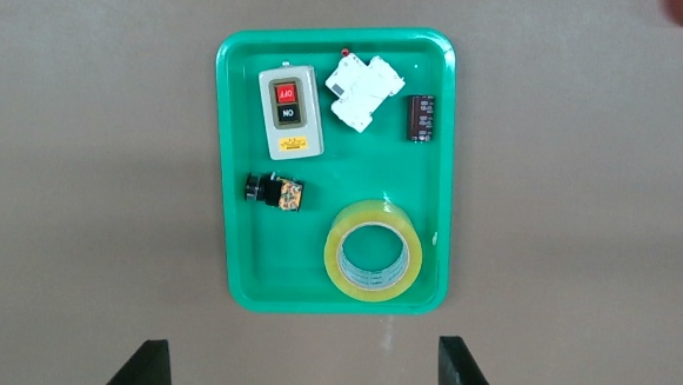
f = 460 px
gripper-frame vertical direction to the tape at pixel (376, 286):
down
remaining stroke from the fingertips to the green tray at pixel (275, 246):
40.1 cm
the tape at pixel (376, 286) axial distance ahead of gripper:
35.7 cm
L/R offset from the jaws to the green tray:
6.5 cm left
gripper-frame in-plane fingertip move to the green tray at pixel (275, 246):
6.5 cm left / 6.3 cm down
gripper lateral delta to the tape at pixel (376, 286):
5.8 cm right
